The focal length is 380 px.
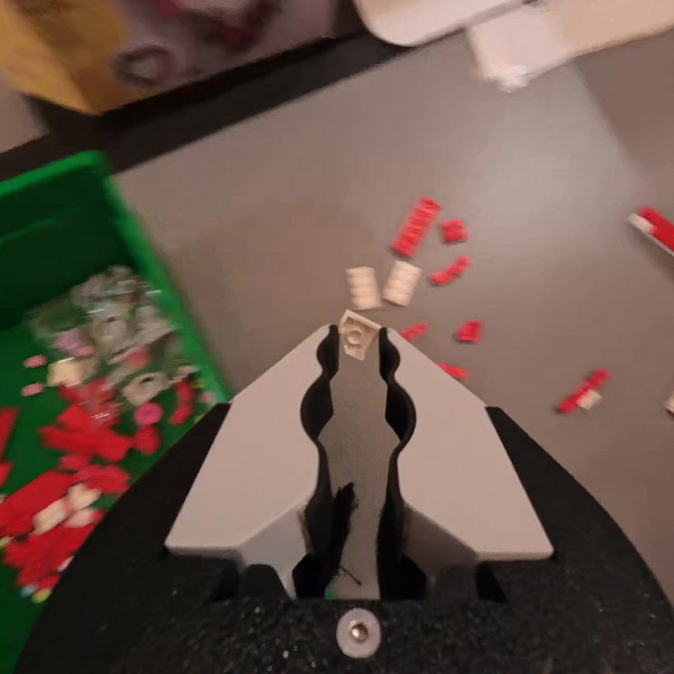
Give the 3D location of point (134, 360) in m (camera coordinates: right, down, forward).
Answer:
(-0.139, 0.018, 0.268)

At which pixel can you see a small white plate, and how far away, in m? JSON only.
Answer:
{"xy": [357, 331], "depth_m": 0.156}

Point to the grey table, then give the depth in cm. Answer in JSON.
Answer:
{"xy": [514, 153], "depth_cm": 32.0}

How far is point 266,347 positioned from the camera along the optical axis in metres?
0.290

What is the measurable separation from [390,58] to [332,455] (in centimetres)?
31.9

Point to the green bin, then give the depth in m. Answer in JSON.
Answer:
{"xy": [65, 221], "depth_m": 0.221}

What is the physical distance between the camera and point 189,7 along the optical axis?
261 millimetres

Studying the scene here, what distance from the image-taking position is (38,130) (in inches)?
11.92

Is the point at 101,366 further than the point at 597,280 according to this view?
No

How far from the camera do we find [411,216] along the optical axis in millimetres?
308

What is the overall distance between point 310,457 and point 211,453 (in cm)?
2.2

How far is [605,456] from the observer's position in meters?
0.290

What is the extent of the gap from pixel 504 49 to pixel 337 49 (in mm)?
139

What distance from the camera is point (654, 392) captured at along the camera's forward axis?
299mm

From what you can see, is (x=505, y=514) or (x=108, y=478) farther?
(x=108, y=478)

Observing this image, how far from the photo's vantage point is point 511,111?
32.5 cm

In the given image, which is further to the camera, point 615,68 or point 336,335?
point 615,68

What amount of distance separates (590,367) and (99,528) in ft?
1.124

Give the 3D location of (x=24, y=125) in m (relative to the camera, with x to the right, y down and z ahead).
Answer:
(-0.226, -0.151, 0.303)

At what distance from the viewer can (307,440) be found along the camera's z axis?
8.3 centimetres
